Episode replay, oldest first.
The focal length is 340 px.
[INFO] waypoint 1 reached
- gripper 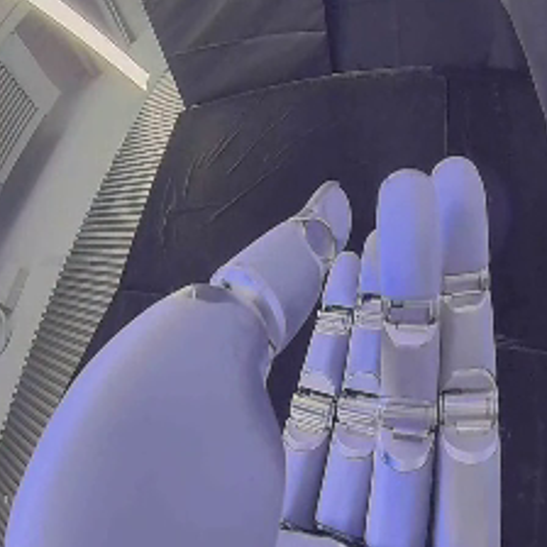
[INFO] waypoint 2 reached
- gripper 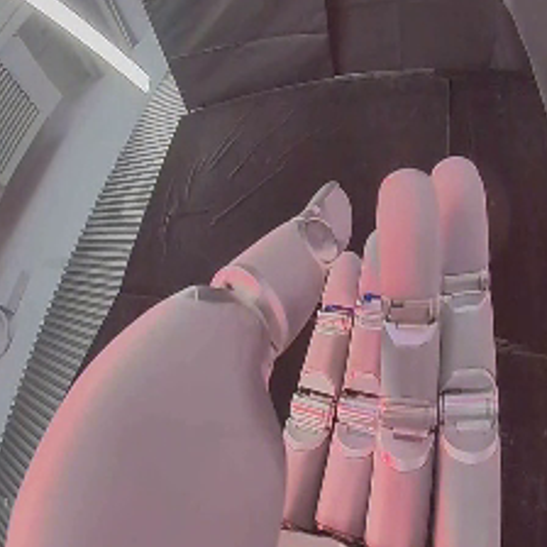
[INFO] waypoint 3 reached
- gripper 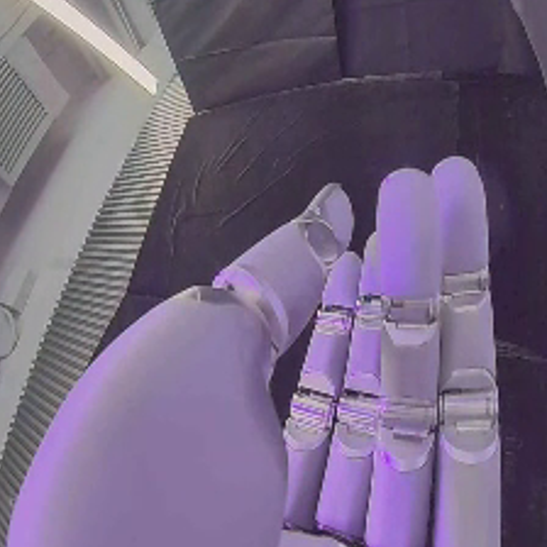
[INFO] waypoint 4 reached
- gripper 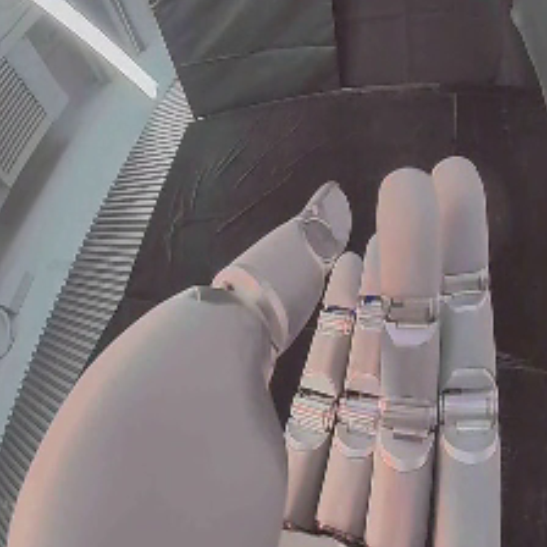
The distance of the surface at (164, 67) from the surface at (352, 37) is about 1.358 m.
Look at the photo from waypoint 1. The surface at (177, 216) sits 1.137 m from the camera.
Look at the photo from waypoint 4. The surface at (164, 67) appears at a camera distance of 1.990 m.
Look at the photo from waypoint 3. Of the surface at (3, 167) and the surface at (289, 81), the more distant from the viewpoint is the surface at (3, 167).
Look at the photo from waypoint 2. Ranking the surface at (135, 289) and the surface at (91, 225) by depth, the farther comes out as the surface at (91, 225).
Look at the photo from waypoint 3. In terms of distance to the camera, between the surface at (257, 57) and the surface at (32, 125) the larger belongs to the surface at (32, 125).
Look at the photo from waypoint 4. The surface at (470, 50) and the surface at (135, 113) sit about 1.795 m from each other.
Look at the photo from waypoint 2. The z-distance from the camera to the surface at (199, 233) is 1.072 m.
